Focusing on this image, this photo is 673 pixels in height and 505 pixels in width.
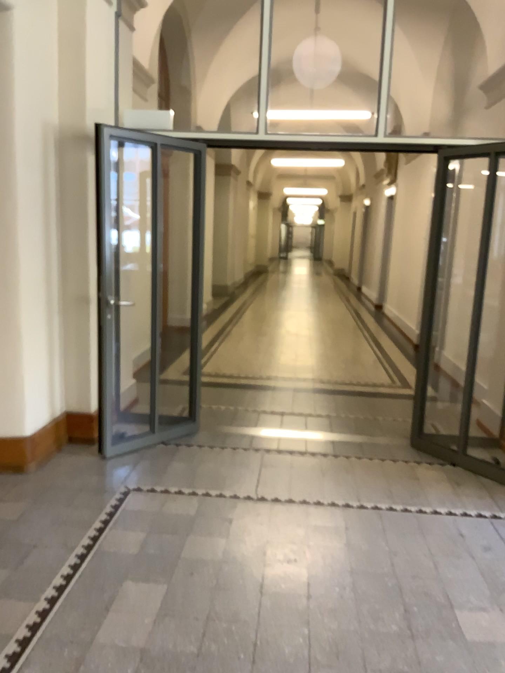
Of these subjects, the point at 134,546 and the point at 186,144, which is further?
the point at 186,144

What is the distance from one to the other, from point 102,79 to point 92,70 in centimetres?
13

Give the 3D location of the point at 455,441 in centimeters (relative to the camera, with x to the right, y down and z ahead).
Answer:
(147, 81, 411)

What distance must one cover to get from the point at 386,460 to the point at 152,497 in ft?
5.36

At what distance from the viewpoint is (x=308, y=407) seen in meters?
4.95

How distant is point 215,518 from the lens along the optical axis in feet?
9.92

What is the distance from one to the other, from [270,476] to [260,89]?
8.72 feet

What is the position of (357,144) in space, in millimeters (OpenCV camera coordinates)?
(744, -1292, 3986)

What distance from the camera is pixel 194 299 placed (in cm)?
430

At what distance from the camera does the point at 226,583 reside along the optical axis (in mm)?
2475

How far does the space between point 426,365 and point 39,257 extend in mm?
2739

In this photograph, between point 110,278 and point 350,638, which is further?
point 110,278

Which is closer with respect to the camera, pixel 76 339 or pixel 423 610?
pixel 423 610

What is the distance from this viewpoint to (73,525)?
9.54ft

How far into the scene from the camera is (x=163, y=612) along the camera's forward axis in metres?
2.28

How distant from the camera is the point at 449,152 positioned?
12.7ft

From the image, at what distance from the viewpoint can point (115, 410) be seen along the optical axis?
3969 mm

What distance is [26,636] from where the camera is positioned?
2.10 m

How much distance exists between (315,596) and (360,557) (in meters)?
0.40

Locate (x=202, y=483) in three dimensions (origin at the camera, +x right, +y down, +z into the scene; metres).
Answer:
(-0.30, 0.93, 3.43)

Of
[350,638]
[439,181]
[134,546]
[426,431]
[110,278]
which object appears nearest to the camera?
[350,638]

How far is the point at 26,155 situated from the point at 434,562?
121 inches

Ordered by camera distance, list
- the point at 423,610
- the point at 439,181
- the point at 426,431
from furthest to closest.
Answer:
1. the point at 426,431
2. the point at 439,181
3. the point at 423,610
